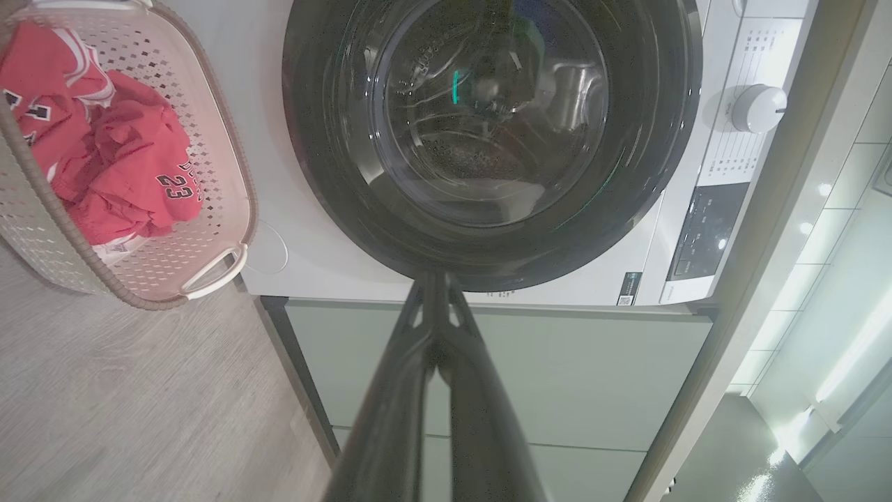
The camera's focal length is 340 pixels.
1. will need to grip the white dial at x=760, y=107, how wide is it
Round it. Answer in a sentence.
My estimate is 6 cm.
2. Depth of the basket at x=143, y=40 from the viewer? Round it. Answer in a sentence.
I'd say 37 cm.
